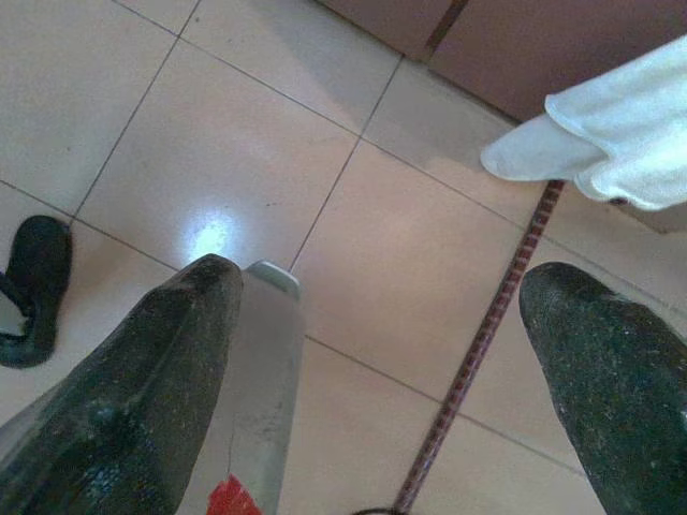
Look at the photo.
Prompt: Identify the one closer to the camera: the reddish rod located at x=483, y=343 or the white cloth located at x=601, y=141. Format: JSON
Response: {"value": "white cloth"}

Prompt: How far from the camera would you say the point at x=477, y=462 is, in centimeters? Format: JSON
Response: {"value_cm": 65.4}

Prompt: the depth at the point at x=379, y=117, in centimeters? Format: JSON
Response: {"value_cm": 65.4}

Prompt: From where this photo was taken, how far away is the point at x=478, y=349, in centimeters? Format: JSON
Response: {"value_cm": 65.9}

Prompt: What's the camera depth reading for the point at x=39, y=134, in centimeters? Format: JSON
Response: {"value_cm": 59.4}

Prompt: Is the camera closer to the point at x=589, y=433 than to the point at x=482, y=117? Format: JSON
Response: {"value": true}

